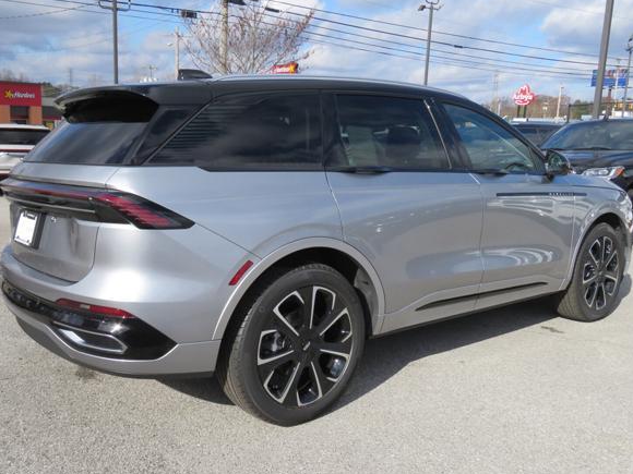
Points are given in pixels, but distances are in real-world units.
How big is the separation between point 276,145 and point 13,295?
5.31 ft

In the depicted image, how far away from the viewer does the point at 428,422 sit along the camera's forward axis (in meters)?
3.19

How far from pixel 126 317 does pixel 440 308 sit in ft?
6.68

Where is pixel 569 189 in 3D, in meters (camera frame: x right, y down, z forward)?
(2.01, -0.38, 4.57)

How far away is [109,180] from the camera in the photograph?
2.57m

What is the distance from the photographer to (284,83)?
3.17 metres

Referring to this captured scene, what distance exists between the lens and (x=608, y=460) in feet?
9.44

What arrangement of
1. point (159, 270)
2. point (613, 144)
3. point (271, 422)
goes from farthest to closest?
point (613, 144), point (271, 422), point (159, 270)

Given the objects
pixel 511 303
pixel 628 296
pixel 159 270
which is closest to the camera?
pixel 159 270

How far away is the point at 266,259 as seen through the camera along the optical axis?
9.16 ft

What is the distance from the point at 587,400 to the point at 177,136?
2.86 m

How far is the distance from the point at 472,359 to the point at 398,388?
784 mm

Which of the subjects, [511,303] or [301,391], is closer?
[301,391]

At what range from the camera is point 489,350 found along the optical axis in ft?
14.1

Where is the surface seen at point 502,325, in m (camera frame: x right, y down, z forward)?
(1.58, 0.75, 4.89)

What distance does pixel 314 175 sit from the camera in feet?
10.1

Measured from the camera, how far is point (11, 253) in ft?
10.8

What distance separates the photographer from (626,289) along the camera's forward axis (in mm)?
6167

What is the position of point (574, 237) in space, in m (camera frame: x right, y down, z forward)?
(2.08, 0.00, 4.64)

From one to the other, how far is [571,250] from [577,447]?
6.72 ft

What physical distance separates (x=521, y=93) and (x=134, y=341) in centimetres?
3597

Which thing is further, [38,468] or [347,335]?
[347,335]

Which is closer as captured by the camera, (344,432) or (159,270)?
(159,270)
